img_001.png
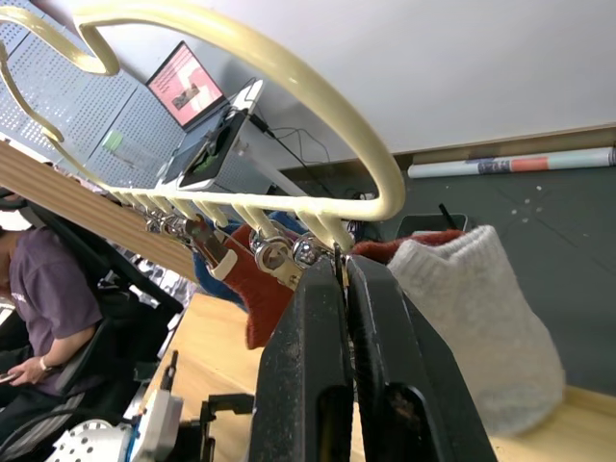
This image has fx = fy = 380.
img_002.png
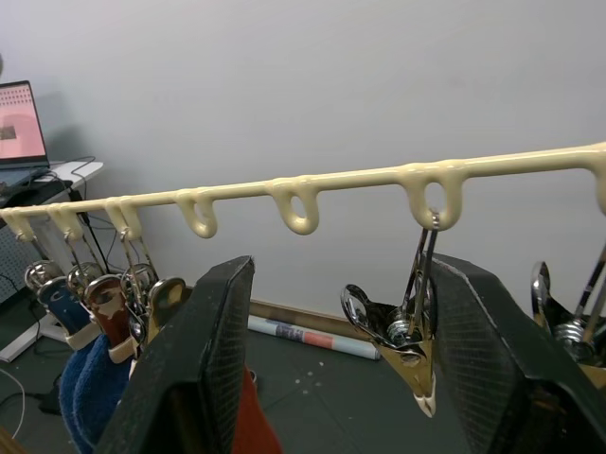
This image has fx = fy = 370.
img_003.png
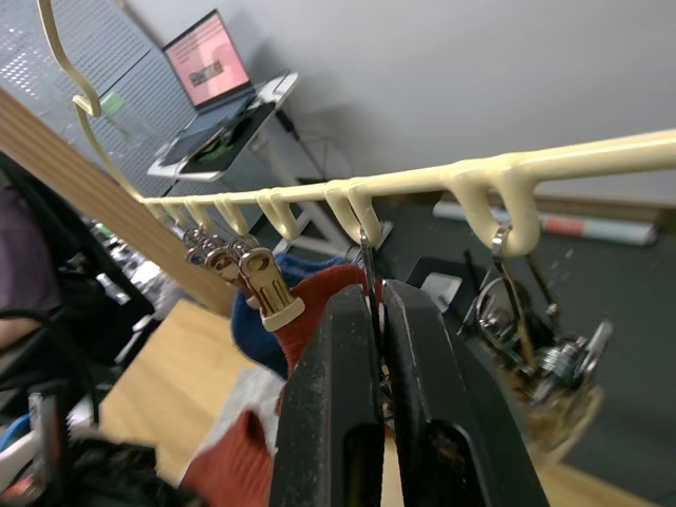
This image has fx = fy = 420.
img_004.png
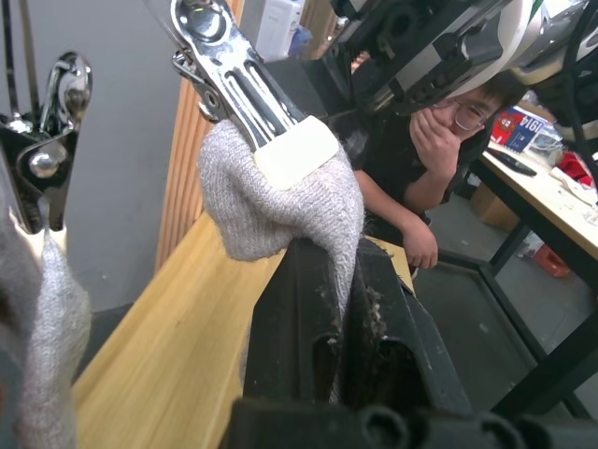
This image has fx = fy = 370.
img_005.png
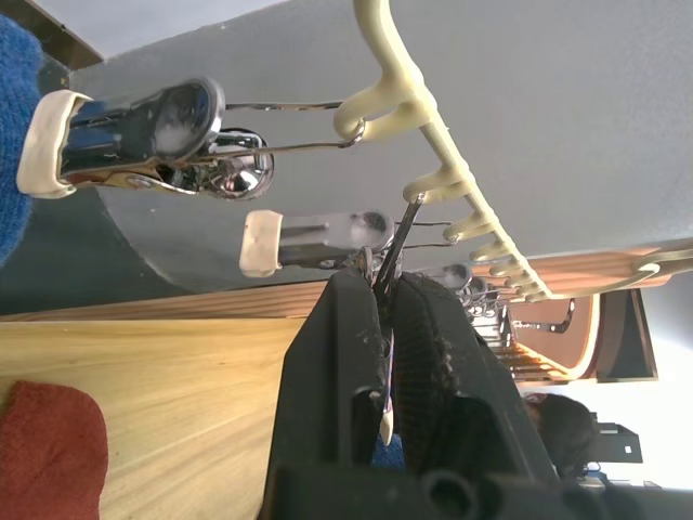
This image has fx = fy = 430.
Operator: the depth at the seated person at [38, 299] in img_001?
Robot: About 1086 millimeters.
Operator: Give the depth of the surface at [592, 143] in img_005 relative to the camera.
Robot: About 562 millimeters.
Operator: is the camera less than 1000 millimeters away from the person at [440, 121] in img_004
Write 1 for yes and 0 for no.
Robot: 1
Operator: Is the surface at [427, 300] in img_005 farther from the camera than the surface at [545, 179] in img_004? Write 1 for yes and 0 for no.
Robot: 0
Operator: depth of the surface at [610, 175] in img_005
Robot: About 555 millimeters.
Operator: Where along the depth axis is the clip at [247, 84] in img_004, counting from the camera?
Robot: About 86 millimeters.
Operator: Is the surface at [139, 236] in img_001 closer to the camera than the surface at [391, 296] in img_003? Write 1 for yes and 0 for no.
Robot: 0
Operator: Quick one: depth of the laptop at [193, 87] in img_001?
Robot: About 1355 millimeters.
